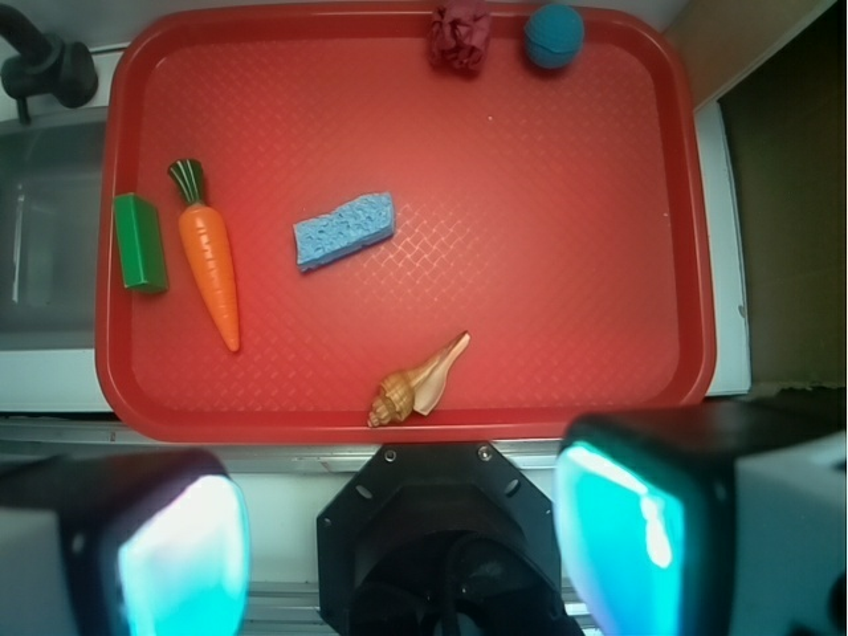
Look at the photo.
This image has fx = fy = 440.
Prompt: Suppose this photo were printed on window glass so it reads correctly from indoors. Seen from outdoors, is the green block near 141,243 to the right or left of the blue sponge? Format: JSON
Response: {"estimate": "right"}

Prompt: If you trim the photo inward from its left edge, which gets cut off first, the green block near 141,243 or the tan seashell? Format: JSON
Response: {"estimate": "the green block"}

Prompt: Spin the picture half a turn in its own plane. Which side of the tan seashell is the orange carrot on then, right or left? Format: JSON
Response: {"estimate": "right"}

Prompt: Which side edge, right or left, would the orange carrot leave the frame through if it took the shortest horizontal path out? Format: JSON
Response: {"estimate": "left"}

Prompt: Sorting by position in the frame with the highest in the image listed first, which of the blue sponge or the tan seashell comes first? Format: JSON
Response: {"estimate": "the blue sponge"}

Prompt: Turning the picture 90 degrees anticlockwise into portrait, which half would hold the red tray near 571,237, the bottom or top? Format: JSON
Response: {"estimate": "top"}

